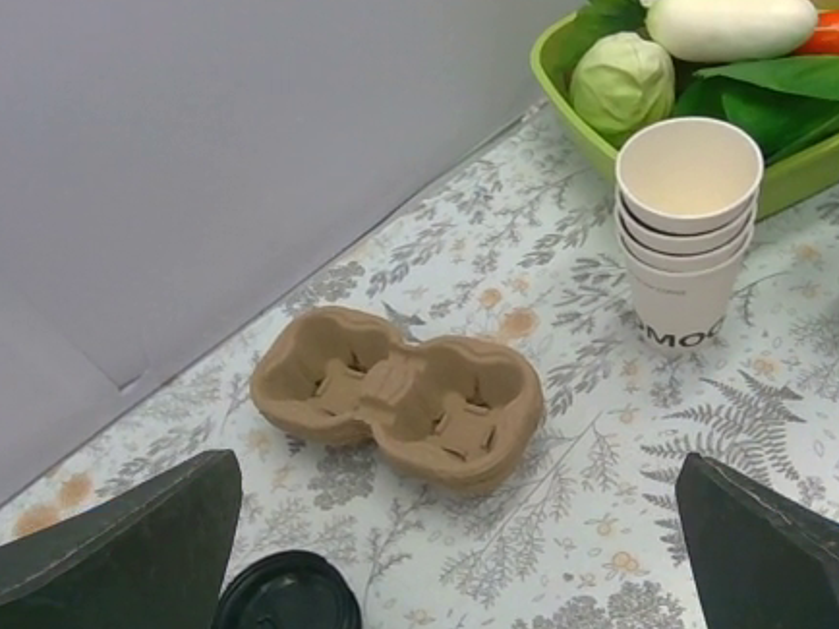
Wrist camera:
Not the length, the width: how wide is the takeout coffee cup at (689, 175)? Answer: Edge to edge, the takeout coffee cup at (689, 175) spans 8.6 cm.
